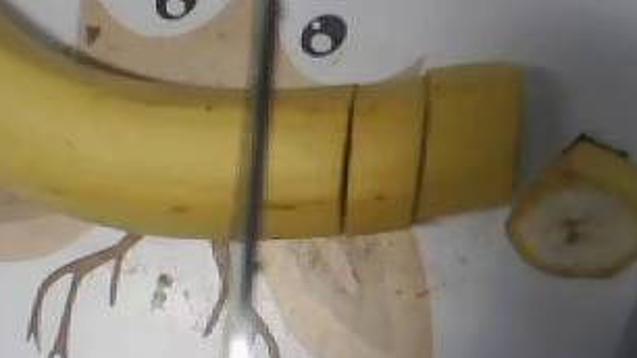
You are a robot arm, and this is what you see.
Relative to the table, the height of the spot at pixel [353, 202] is 3.2 centimeters.
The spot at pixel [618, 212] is 2.3 centimeters above the table.
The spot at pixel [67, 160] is 3.5 centimeters above the table.
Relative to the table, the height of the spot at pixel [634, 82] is 0.0 centimeters.
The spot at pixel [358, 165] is 3.5 centimeters above the table.
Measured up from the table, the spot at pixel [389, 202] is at 3.1 centimeters.
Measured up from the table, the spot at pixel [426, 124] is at 3.3 centimeters.
